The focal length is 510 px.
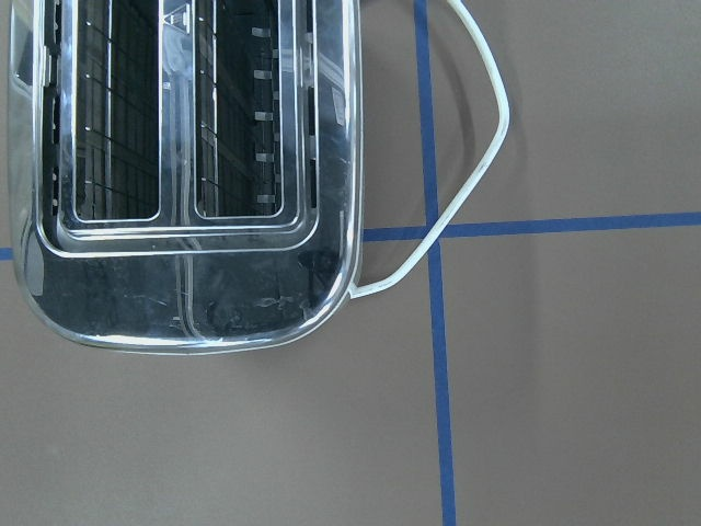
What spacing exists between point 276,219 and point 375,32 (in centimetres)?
25.6

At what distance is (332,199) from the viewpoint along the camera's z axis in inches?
8.40

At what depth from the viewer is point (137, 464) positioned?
39.2cm

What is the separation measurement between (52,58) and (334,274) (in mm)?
155

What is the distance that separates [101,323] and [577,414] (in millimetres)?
334

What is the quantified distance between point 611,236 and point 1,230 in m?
0.48

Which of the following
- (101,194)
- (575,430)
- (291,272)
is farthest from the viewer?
(575,430)

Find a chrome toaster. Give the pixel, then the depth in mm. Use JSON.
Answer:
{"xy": [186, 164], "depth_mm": 215}

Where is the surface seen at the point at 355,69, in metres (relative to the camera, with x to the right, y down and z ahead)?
(0.002, -0.084, 0.219)

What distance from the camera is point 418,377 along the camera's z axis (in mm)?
387

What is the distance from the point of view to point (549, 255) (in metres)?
0.39

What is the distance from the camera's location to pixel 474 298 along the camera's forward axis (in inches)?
15.28

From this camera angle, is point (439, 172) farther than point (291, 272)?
Yes

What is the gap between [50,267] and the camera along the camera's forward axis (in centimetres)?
21.5

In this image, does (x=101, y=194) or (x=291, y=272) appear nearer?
(x=291, y=272)

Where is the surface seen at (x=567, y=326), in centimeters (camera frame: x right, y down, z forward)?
(16.4, 4.6, 38.4)

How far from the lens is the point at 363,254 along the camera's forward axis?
0.39 m

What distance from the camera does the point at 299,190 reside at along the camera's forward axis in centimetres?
21.4
